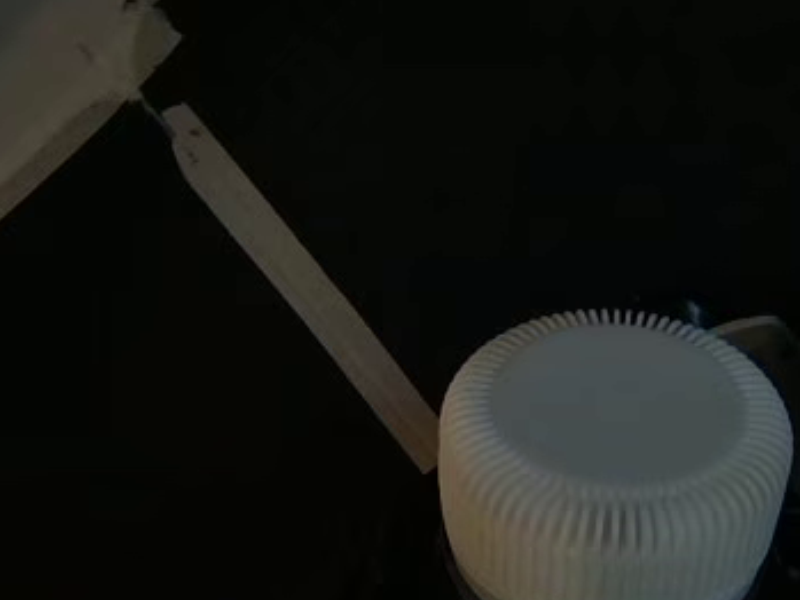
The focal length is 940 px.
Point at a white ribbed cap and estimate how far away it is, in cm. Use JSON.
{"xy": [617, 445], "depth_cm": 7.2}
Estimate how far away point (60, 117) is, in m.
0.545
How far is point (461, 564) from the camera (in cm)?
7.4
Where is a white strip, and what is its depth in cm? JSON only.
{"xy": [212, 170], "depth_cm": 56.6}
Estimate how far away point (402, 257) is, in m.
0.591
